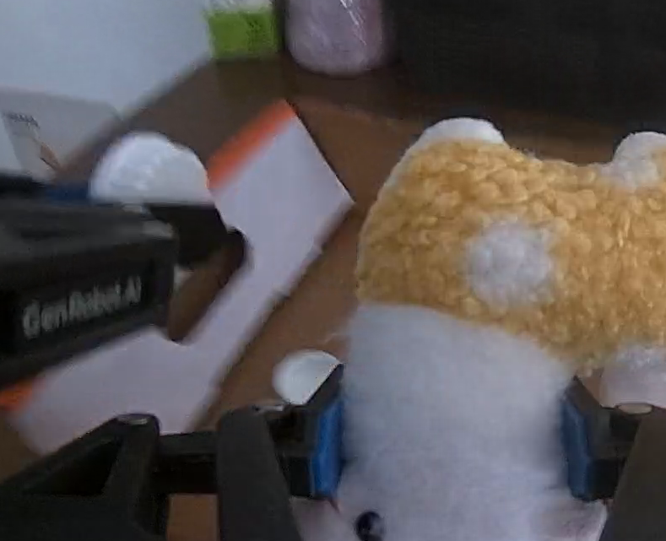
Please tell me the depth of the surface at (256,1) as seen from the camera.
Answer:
55.3 cm
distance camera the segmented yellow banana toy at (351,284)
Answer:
no segmented yellow banana toy visible
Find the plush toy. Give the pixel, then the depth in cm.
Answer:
(557,251), 11.1 cm
